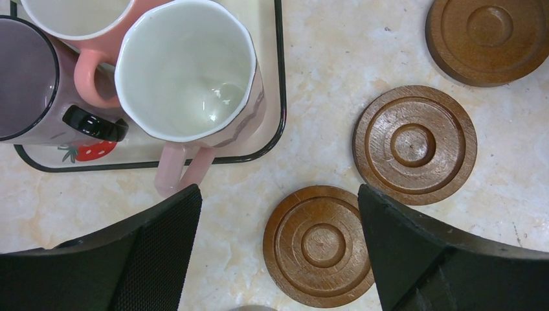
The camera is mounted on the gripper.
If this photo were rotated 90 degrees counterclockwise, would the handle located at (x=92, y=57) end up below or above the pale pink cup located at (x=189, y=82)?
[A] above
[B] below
B
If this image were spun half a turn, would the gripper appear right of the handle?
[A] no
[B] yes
A
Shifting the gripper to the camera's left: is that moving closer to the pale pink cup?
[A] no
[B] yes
B
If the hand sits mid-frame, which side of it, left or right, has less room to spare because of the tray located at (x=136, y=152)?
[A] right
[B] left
B
